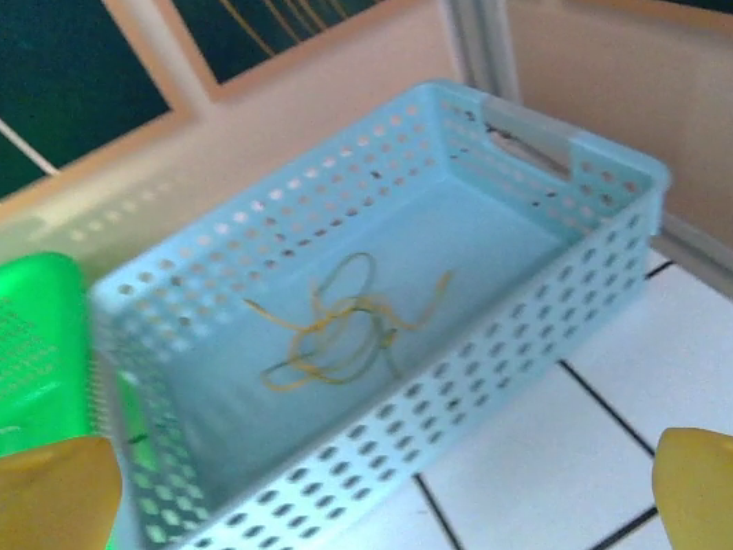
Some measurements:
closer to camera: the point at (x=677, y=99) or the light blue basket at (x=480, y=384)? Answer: the light blue basket at (x=480, y=384)
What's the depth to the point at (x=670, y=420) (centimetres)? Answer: about 25.9 centimeters
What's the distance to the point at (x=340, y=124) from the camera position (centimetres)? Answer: about 51.0 centimeters
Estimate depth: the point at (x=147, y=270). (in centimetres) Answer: about 36.0 centimeters
